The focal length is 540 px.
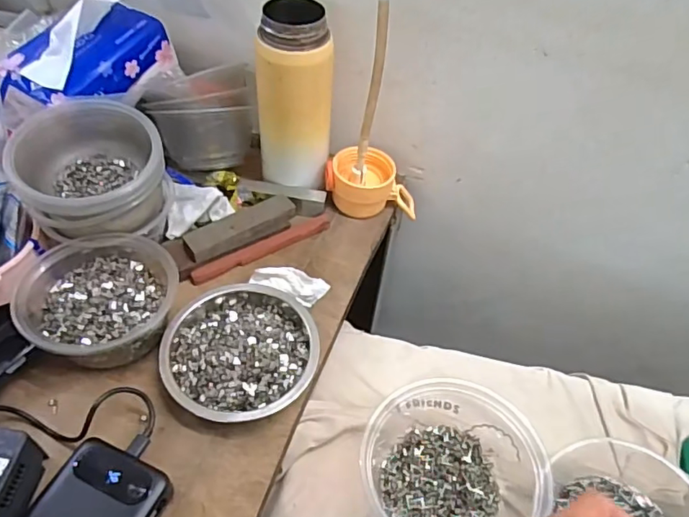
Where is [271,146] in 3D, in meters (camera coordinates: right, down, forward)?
(-0.073, -0.112, 0.538)

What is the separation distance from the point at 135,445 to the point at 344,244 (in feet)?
0.882

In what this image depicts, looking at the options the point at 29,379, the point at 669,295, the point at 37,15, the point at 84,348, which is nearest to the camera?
the point at 84,348

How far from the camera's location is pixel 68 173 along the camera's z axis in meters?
0.478

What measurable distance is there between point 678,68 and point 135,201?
472 mm

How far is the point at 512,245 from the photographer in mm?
663

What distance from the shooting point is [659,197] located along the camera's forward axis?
53.9cm

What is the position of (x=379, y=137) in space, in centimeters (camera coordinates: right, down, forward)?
(3.9, -13.4, 59.8)

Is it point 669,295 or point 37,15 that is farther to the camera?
point 669,295

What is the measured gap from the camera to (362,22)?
0.513 metres

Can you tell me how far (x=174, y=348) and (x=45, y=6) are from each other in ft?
1.274

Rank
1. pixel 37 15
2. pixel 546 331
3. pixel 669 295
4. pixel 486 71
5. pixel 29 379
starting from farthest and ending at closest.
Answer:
pixel 546 331 → pixel 669 295 → pixel 37 15 → pixel 486 71 → pixel 29 379

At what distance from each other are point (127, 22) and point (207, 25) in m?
0.076

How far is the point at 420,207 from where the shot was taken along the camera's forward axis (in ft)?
2.198

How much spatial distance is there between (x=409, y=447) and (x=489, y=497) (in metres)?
0.072

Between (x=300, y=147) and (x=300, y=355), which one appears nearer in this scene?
(x=300, y=355)

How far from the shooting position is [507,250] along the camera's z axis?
0.671 meters

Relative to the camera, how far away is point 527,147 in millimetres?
551

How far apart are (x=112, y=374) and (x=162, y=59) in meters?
0.322

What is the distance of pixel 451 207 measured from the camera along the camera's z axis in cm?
64.8

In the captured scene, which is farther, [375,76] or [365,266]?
[365,266]

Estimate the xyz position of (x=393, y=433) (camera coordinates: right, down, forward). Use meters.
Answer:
(0.041, 0.147, 0.452)

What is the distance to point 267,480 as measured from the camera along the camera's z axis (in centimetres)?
39.5
